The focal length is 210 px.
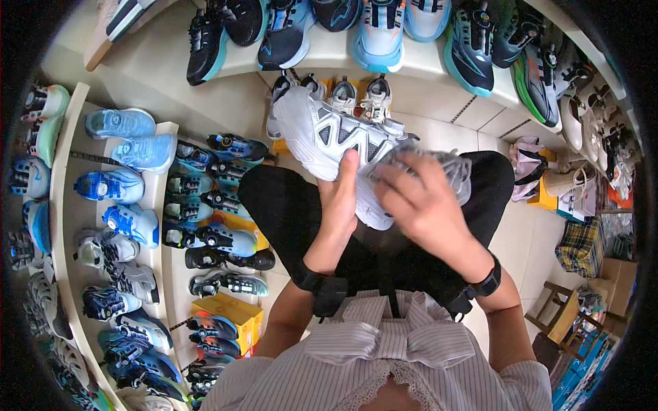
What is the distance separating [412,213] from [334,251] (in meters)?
0.125

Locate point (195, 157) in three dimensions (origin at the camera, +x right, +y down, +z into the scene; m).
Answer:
(-0.484, -0.194, 0.649)

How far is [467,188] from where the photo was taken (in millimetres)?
216

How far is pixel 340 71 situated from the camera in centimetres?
67.4

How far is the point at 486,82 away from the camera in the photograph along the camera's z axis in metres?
0.232

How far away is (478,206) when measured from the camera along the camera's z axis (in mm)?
393

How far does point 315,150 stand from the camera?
0.240 metres

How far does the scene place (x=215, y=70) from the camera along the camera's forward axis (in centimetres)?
35.4

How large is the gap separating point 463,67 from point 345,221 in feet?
1.109

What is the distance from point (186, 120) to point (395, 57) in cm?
66.1

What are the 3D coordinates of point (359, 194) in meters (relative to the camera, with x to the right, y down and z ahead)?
(0.042, -0.021, 0.277)

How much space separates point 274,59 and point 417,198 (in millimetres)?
326

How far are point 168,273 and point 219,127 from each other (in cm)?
60.2

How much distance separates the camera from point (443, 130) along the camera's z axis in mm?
849

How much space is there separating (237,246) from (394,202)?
645mm

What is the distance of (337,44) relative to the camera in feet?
1.091

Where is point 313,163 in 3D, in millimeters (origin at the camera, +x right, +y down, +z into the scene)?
(-17, -56, 246)

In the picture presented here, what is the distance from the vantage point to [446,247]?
20.3 centimetres
